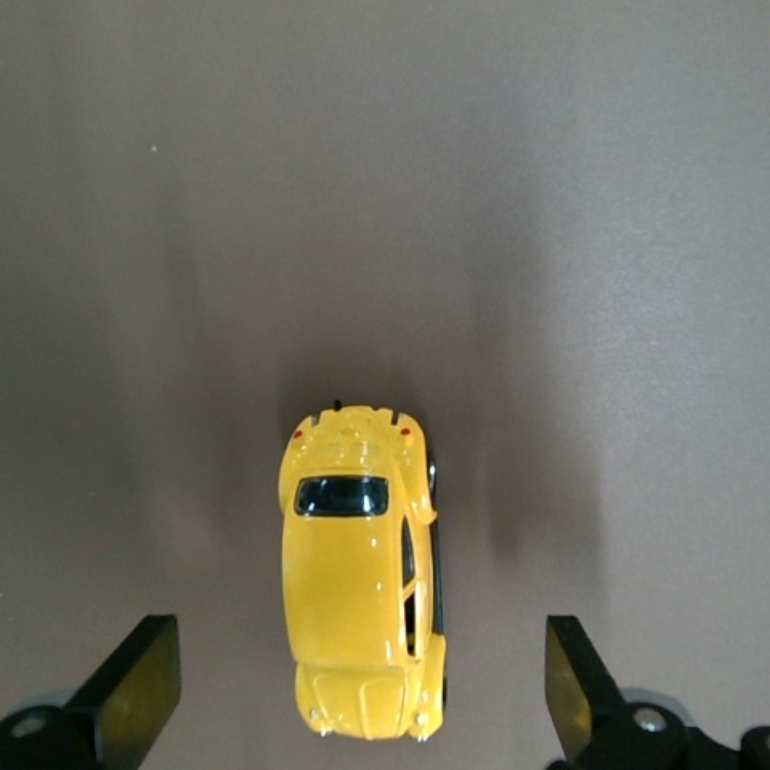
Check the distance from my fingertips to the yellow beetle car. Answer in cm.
0.4

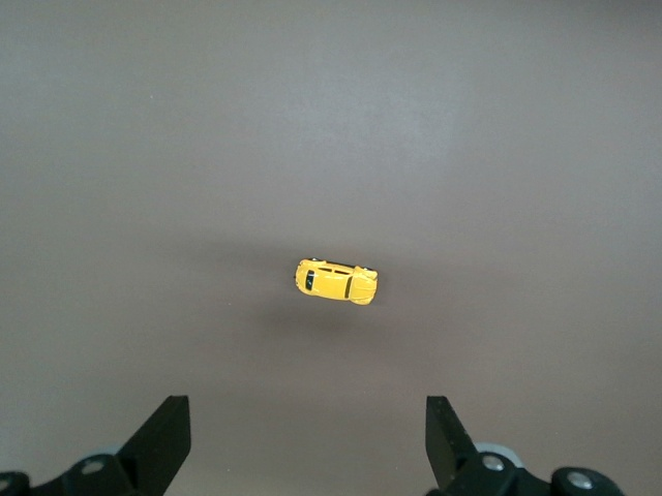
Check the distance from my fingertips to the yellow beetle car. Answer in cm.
34.0

